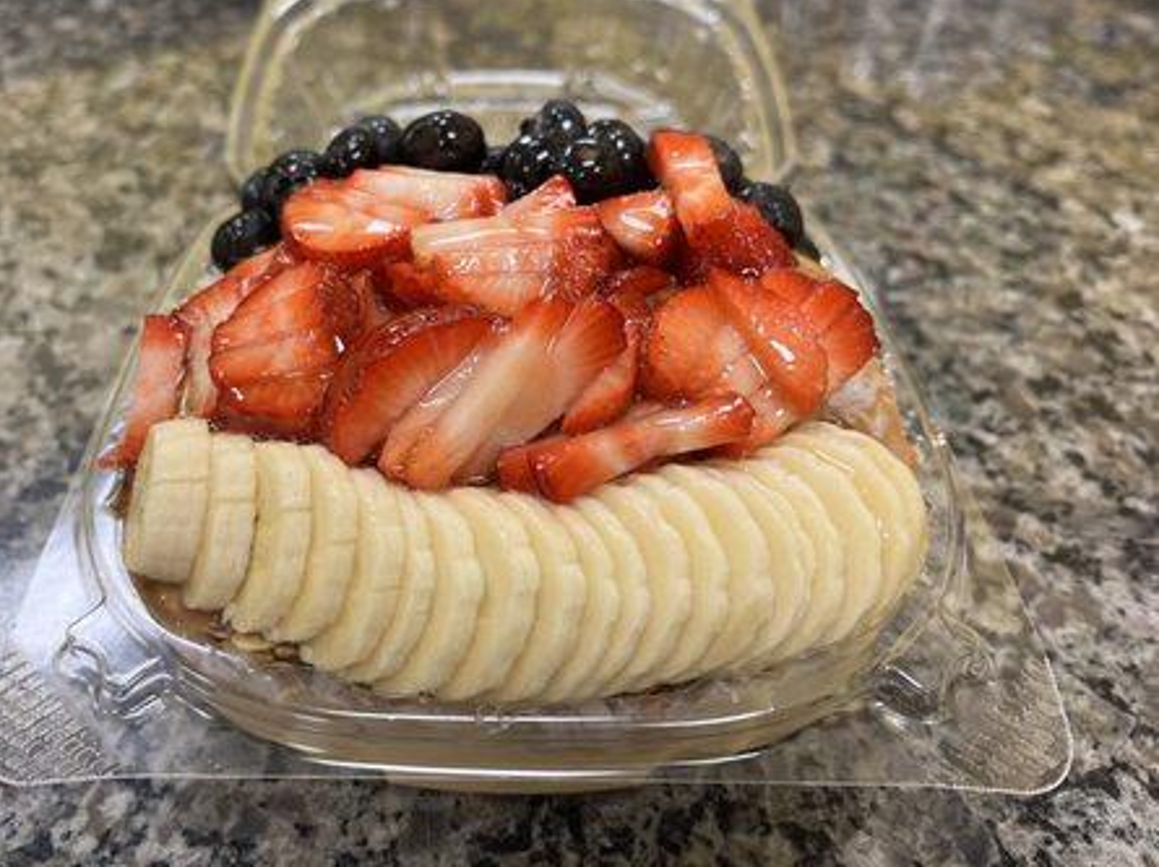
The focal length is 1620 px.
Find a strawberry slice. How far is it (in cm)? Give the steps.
Location: (631, 446)
Edges: (511, 480), (751, 410)
Size in pixels = √((751 − 511)² + (480 − 410)²) = 250 px
Real size ≈ 3.8 cm
Distance = focal length × real size ÷ size in pixels = 1620 × 3.8 ÷ 250 = 24.6 cm
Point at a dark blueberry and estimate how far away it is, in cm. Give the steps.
Location: (444, 141)
Edges: (402, 141), (485, 147)
Size in pixels = √((485 − 402)² + (147 − 141)²) = 83 px
Real size ≈ 1.6 cm
Distance = focal length × real size ÷ size in pixels = 1620 × 1.6 ÷ 83 = 31.2 cm
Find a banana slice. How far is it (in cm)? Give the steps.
Location: (699, 576)
Edges: (668, 477), (699, 673)
Size in pixels = √((699 − 668)² + (673 − 477)²) = 198 px
Real size ≈ 2.8 cm
Distance = focal length × real size ÷ size in pixels = 1620 × 2.8 ÷ 198 = 22.9 cm
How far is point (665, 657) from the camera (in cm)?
23.1
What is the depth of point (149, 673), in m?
0.248
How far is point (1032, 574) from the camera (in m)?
0.283
